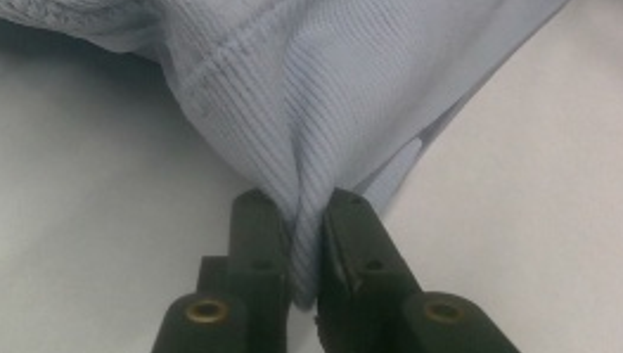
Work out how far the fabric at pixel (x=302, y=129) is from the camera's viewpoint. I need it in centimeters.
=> around 10.9 centimeters
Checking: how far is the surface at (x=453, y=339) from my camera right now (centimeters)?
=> around 6.6 centimeters
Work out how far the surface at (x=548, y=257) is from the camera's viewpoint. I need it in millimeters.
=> around 184 millimeters
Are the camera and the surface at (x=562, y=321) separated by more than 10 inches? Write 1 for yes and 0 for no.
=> 0
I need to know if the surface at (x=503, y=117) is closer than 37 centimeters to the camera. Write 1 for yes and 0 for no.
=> 1
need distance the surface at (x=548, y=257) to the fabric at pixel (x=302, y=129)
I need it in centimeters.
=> around 11.7 centimeters
